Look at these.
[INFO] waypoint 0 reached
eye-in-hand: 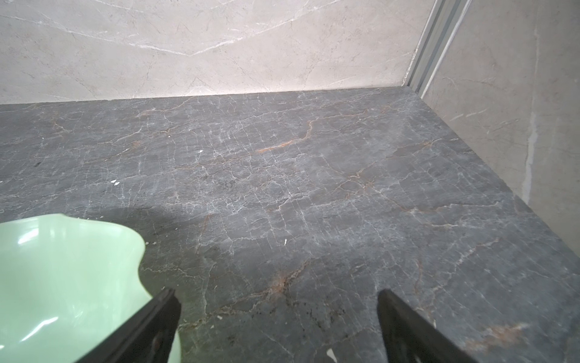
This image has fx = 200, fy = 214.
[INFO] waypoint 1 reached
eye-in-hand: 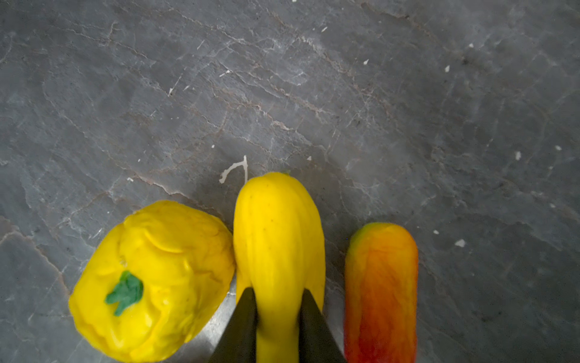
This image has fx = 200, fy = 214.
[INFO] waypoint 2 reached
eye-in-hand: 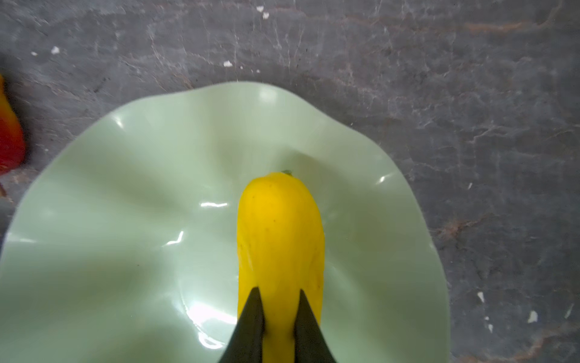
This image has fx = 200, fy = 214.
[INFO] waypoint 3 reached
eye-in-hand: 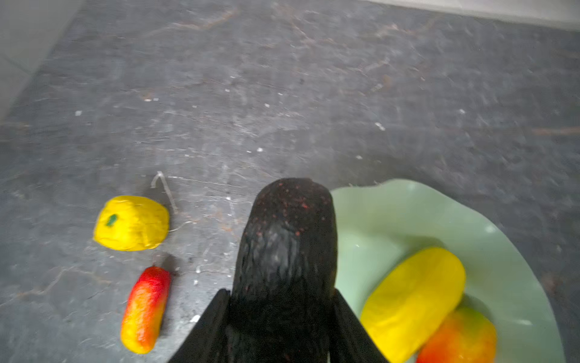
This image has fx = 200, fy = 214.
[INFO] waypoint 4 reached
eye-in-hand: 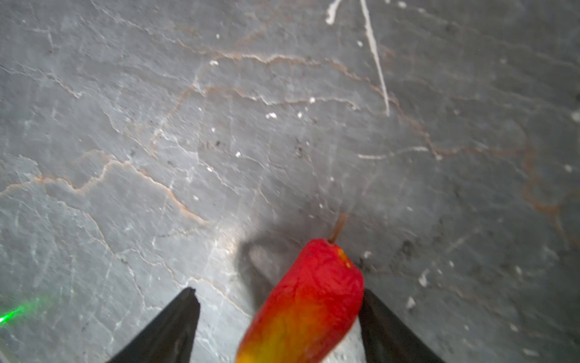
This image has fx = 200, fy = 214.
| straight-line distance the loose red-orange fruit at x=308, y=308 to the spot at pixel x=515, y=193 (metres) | 0.106 |
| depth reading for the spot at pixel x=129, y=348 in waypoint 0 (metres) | 0.064 |
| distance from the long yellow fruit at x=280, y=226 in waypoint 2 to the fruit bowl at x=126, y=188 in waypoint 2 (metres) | 0.097 |
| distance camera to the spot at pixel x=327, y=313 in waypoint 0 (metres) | 0.158 |
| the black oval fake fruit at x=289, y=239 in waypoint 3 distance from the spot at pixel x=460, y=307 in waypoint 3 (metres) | 0.219 |
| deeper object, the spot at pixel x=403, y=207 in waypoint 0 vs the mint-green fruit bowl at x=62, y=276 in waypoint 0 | spot at pixel x=403, y=207 in waypoint 0 |
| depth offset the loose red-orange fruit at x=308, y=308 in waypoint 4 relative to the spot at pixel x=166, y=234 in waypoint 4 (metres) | -0.054 |
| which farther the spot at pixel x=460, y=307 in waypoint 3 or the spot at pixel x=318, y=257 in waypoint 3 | spot at pixel x=460, y=307 in waypoint 3 |
